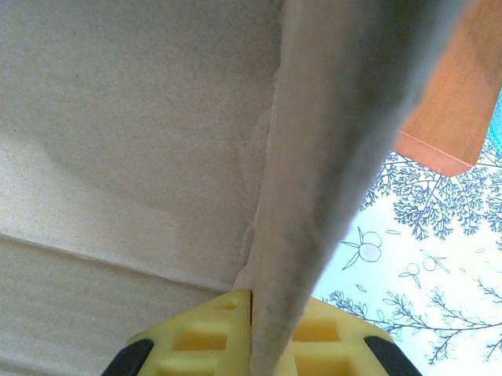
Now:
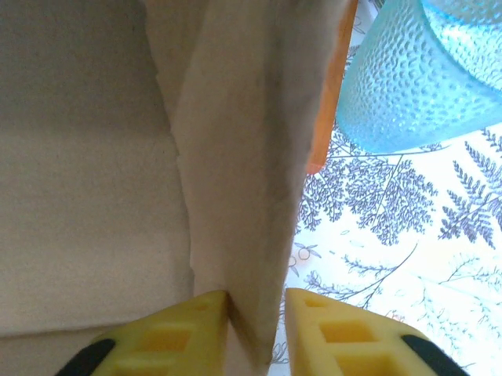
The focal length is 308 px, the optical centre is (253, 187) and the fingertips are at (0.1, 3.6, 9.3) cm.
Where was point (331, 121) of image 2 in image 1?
[487, 120]
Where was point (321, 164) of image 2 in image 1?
[469, 165]
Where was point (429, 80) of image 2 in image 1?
out of view
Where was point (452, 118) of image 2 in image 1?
out of view
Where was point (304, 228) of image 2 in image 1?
[433, 235]
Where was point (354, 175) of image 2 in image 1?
[497, 187]
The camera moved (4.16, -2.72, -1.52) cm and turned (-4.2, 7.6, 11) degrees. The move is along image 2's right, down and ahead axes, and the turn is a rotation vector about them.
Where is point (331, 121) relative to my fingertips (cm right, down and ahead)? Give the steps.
Same point in image 1: (487, 120)
Lens distortion: small
Without the rotation = (487, 120) rotated by (4.2, -7.6, -11) degrees = (415, 65)
Disparity in x = 415 - 331 = 84 px
Pixels from centre = 415 - 253 = 162 px
Depth = (focal length · move right - pixels from centre · move ahead) / disparity = (308 · 4.16 - 162 · (-1.52)) / 84 = (1281.28 - (-246.24)) / 84 = 1527.52 / 84 = 18.2 cm
Right of the camera = (x - centre x) · depth / focal length = (331 - 253) · 18.2 / 308 = 4.6 cm
Down from the camera = (y - centre y) · depth / focal length = (121 - 187) · 18.2 / 308 = -3.9 cm
Offset = (right, down, depth) - fingertips = (4.6, -3.9, 18.2) - (0.1, 3.6, 9.3) = (4.5, -7.5, 8.9) cm
Is that point where the fingertips would close? no
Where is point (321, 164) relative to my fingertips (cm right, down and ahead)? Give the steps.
Same point in image 1: (469, 165)
Lens distortion: small
Without the rotation = (469, 165) rotated by (4.2, -7.6, -11) degrees = (406, 110)
Disparity in x = 406 - 321 = 85 px
Pixels from centre = 406 - 253 = 153 px
Depth = (focal length · move right - pixels from centre · move ahead) / disparity = (308 · 4.16 - 153 · (-1.52)) / 85 = (1281.28 - (-232.56)) / 85 = 1513.84 / 85 = 17.8 cm
Right of the camera = (x - centre x) · depth / focal length = (321 - 253) · 17.8 / 308 = 3.9 cm
Down from the camera = (y - centre y) · depth / focal length = (164 - 187) · 17.8 / 308 = -1.3 cm
Offset = (right, down, depth) - fingertips = (3.9, -1.3, 17.8) - (0.1, 3.6, 9.3) = (3.8, -4.9, 8.5) cm
Is that point where the fingertips would close? no
